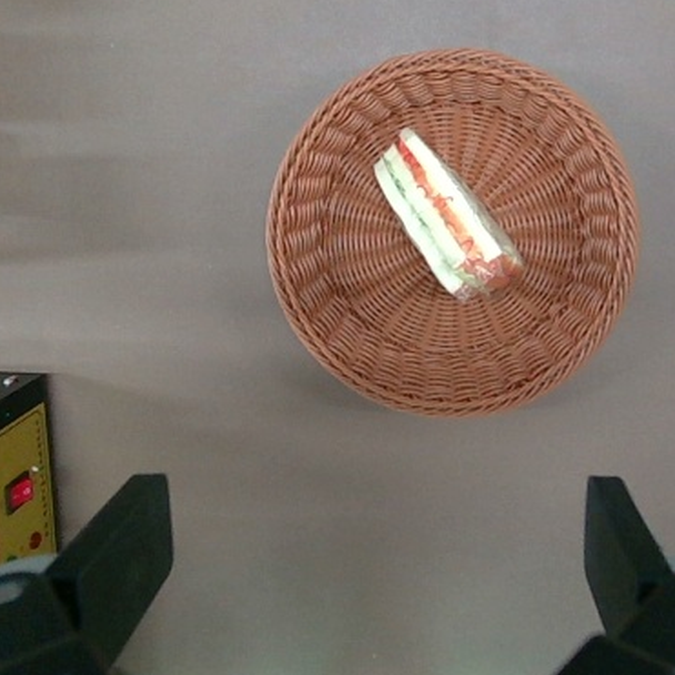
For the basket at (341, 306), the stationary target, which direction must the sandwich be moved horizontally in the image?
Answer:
left
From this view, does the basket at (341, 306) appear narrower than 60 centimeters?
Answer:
yes
